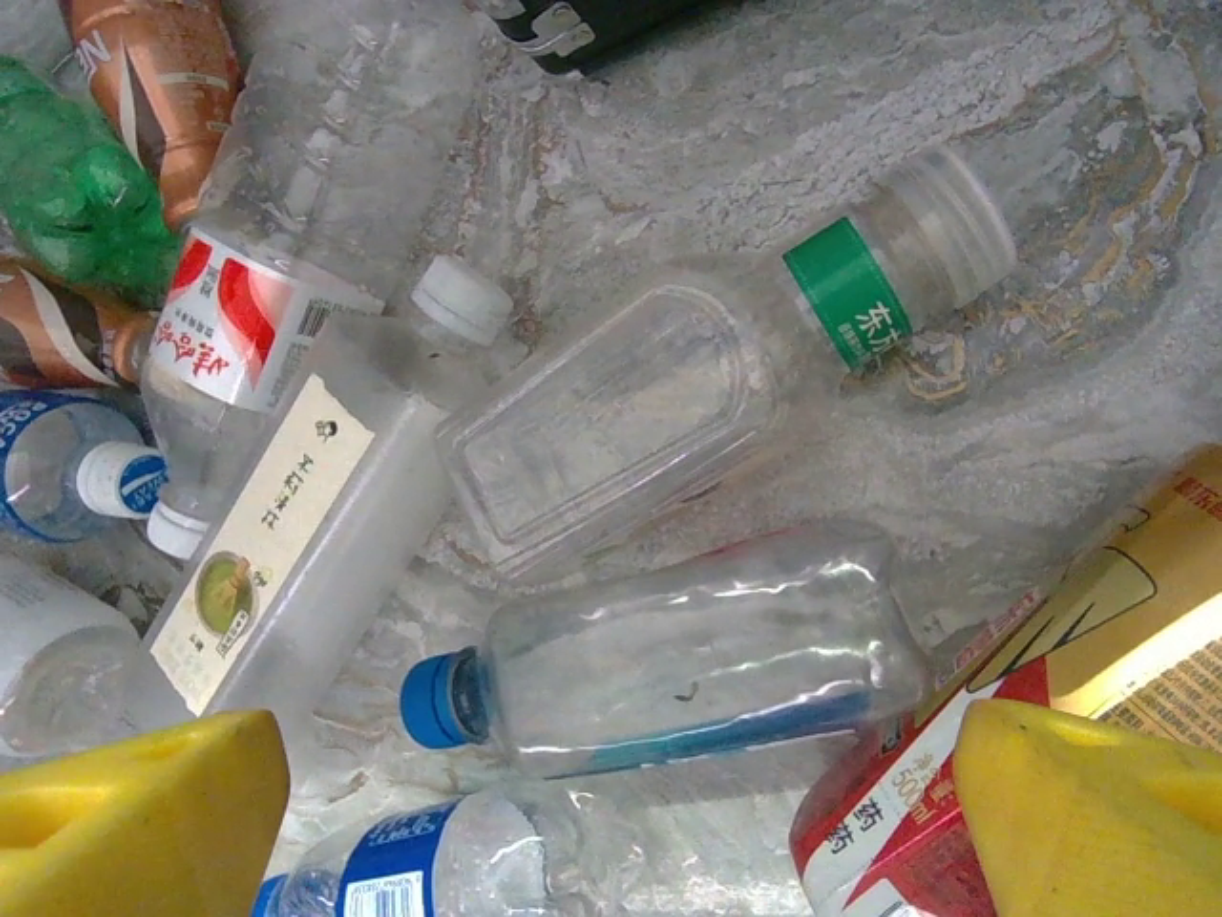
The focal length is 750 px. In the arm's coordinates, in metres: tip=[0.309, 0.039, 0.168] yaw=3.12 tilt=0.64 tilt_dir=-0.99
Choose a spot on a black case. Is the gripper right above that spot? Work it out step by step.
Black case: at (566, 37)
Going straight down, the gripper lands at: (777, 625)
Gap right in the picture ~ -0.061 m
Gap up in the picture ~ 0.178 m
Picture right, in the arm's axes = (cos(yaw), sin(yaw)) = (cos(3.12), sin(3.12)) = (-1.000, 0.022)
Picture up, in the arm's axes = (-sin(yaw), cos(yaw)) = (-0.022, -1.000)
Move = gap right * picture right + gap up * picture up = -0.061 * (-1.000, 0.022) + 0.178 * (-0.022, -1.000) = (0.057, -0.179) m
New position = tip + move = (0.309, 0.039) + (0.057, -0.179) = (0.366, -0.140) m
Length of the move = sqrt(0.057**2 + (-0.179)**2) = 0.188 m
Lined up (within 0.02 m)? 0.188 >= 0.02, so no
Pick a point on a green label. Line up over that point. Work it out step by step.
Green label: at (842, 281)
Going straight down, the gripper lands at: (777, 625)
Gap right in the picture ~ 0.019 m
Gap up in the picture ~ 0.085 m
Picture right, in the arm's axes = (cos(yaw), sin(yaw)) = (cos(3.12), sin(3.12)) = (-1.000, 0.022)
Picture up, in the arm's axes = (-sin(yaw), cos(yaw)) = (-0.022, -1.000)
Move = gap right * picture right + gap up * picture up = 0.019 * (-1.000, 0.022) + 0.085 * (-0.022, -1.000) = (-0.021, -0.085) m
New position = tip + move = (0.309, 0.039) + (-0.021, -0.085) = (0.288, -0.046) m
Length of the move = sqrt((-0.021)**2 + (-0.085)**2) = 0.088 m
Lined up to begin with (within 0.02 m)? 0.088 >= 0.02, so no
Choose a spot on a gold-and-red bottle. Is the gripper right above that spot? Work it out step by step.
Gold-and-red bottle: at (159, 62)
Going straight down, the gripper lands at: (777, 625)
Gap right in the picture ~ -0.230 m
Gap up in the picture ~ 0.208 m
Picture right, in the arm's axes = (cos(yaw), sin(yaw)) = (cos(3.12), sin(3.12)) = (-1.000, 0.022)
Picture up, in the arm's axes = (-sin(yaw), cos(yaw)) = (-0.022, -1.000)
Move = gap right * picture right + gap up * picture up = -0.230 * (-1.000, 0.022) + 0.208 * (-0.022, -1.000) = (0.225, -0.213) m
New position = tip + move = (0.309, 0.039) + (0.225, -0.213) = (0.534, -0.174) m
Length of the move = sqrt(0.225**2 + (-0.213)**2) = 0.310 m
Lined up (within 0.02 m)? 0.310 >= 0.02, so no
